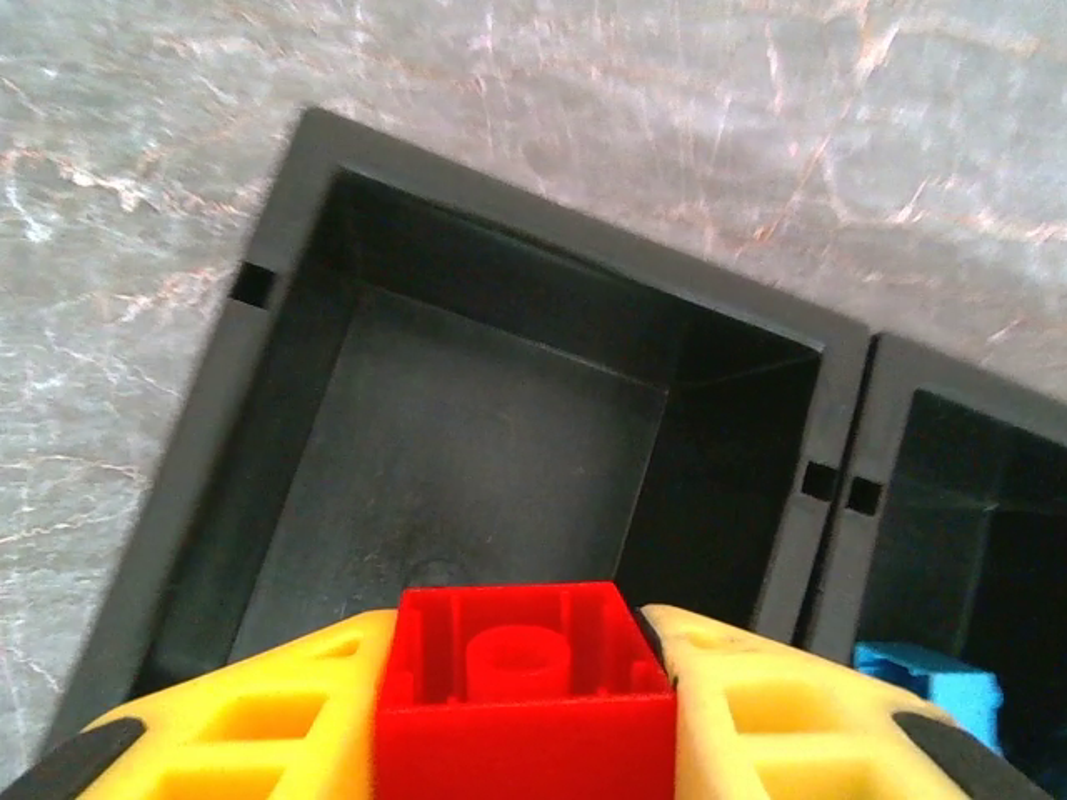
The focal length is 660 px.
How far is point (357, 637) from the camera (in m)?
0.082
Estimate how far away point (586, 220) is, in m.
0.126
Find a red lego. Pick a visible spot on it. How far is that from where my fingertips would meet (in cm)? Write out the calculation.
Where the fingertips would meet: at (533, 644), depth ~ 9.4 cm
Red lego: at (524, 692), depth ~ 7.5 cm
Ahead = object depth - fingertip depth = 7.5 - 9.4 = -1.9 cm
Right of the fingertips ~ -0.1 cm
Down from the fingertips ~ -0.1 cm
Total distance = sqrt(ahead**2 + right**2 + down**2) = sqrt((-1.9)**2 + (-0.1)**2 + (-0.1)**2) = 1.9 cm
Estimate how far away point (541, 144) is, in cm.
20.7
